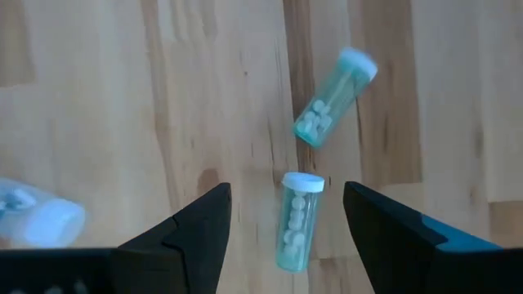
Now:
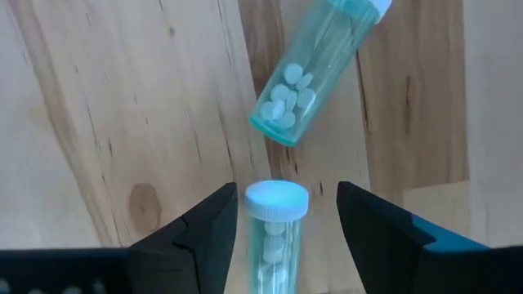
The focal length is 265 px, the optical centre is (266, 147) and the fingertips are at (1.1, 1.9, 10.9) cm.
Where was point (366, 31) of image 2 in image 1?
[362, 87]
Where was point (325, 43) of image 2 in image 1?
[339, 91]
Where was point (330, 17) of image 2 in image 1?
[343, 78]
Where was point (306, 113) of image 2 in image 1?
[325, 130]
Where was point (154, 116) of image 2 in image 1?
[225, 125]
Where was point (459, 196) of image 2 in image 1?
[417, 191]
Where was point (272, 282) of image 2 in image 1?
[293, 245]
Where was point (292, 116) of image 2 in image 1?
[316, 132]
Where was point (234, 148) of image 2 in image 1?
[276, 149]
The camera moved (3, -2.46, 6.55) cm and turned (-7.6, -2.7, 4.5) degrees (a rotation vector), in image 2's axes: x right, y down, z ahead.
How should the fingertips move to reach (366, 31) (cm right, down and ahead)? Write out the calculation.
Same point in image 1: (362, 87)
Lens distortion: small
Corrected for the turn = (362, 87) rotated by (7.6, 2.7, -4.5) degrees = (374, 39)
Shift in x = 374 - 366 = 8 px, too small to triangulate
Depth by eye ≈ 10.1 cm
Right of the camera = (x - centre x) * depth / focal length = (366 - 266) * 10.1 / 265 = 3.8 cm
Down from the camera = (y - centre y) * depth / focal length = (31 - 147) * 10.1 / 265 = -4.4 cm
Offset = (right, down, depth) - fingertips = (3.8, -4.4, 10.1) - (1.1, 1.9, 10.9) = (2.7, -6.3, -0.8) cm
Would the fingertips close on that exact spot? no
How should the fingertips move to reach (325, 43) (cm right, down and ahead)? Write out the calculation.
Same point in image 1: (339, 91)
Lens distortion: small
Corrected for the turn = (339, 91) rotated by (7.6, 2.7, -4.5) degrees = (350, 45)
Shift in x = 350 - 325 = 25 px
Pixels from centre = 350 - 266 = 84 px
Depth = (focal length * move right - pixels from centre * move ahead) / shift = (265 * 3 - 84 * 6.55) / 25 = (795 - 550.2) / 25 = 244.8 / 25 = 9.8 cm
Right of the camera = (x - centre x) * depth / focal length = (325 - 266) * 9.8 / 265 = 2.2 cm
Down from the camera = (y - centre y) * depth / focal length = (43 - 147) * 9.8 / 265 = -3.8 cm
Offset = (right, down, depth) - fingertips = (2.2, -3.8, 9.8) - (1.1, 1.9, 10.9) = (1.1, -5.7, -1.1) cm
Would the fingertips close on that exact spot? no
